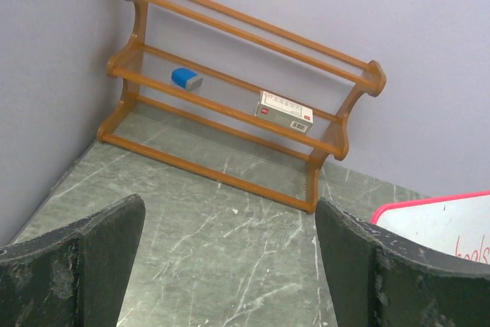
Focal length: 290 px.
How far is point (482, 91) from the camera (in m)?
0.66
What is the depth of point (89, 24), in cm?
47.3
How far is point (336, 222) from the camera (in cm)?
11.6
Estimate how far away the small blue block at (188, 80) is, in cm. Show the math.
True span ≈ 5.9 cm
Opposite edges: (173, 71), (199, 86)
Apparent span = √((199 - 173)² + (86 - 71)²) = 30 px
Distance from the camera = focal length × true span / apparent span = 290 × 5.9 / 30 = 57.0 cm
